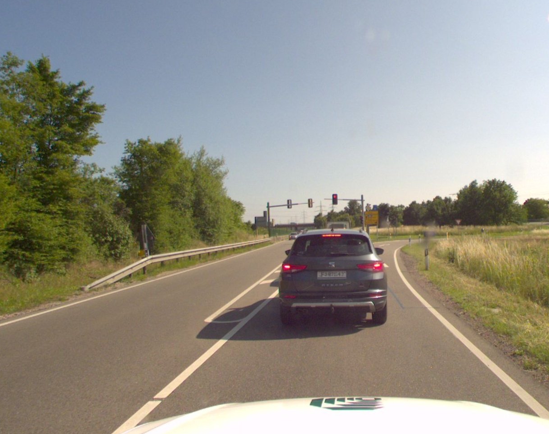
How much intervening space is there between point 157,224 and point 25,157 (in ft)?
34.3

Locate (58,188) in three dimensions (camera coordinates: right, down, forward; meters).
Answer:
(-7.43, -0.95, 16.82)

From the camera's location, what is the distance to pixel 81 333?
295 inches

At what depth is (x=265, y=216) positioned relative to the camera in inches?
2455

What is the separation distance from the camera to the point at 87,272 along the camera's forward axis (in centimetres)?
1794

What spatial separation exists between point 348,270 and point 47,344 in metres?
4.42

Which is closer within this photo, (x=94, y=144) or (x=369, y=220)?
(x=94, y=144)

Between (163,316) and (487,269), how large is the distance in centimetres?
1039

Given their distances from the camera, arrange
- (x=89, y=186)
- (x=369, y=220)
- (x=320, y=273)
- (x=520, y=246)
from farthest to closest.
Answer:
(x=369, y=220), (x=89, y=186), (x=520, y=246), (x=320, y=273)

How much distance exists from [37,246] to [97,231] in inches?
232

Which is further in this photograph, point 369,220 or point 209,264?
point 369,220

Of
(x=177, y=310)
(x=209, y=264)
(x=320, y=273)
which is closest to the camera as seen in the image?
(x=320, y=273)

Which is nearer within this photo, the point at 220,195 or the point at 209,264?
the point at 209,264

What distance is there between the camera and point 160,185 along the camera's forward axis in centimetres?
2762

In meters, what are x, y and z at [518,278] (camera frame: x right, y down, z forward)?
(6.49, 1.60, 10.69)

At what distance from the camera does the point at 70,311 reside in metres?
9.62

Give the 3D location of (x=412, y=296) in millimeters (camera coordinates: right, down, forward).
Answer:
(3237, 1831, 9669)

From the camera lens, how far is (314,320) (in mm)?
7282

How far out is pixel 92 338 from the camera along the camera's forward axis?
6.95 metres

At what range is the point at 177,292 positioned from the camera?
1205 cm

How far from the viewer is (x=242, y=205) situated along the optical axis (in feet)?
197

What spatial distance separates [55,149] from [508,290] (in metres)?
16.2

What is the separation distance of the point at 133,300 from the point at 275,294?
3.34m
